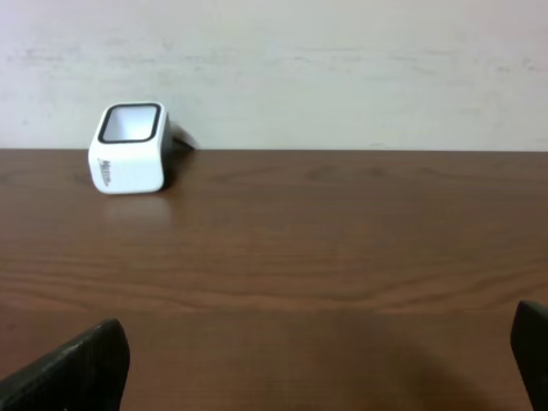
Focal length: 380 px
Q1. Is the small white box seen at column 131, row 143 inside 0.3 m of the manipulator's finger tips? Format: JSON
A1. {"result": false}

